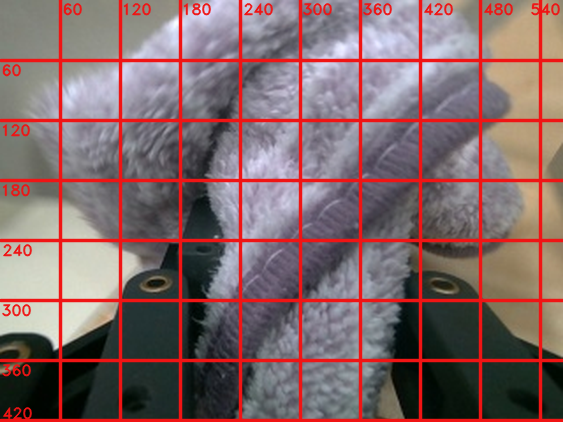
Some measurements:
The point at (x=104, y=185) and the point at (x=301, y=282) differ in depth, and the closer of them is the point at (x=301, y=282).
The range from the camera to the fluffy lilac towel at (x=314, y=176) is 70 mm.
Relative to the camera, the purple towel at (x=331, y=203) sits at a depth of 68 mm.
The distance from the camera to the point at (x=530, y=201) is 170 mm.
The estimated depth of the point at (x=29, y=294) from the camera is 163 mm.
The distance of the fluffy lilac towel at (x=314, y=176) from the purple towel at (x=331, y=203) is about 6 mm.
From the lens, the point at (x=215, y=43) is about 77 mm away.
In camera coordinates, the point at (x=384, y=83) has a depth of 69 mm.
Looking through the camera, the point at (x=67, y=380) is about 63 mm away.
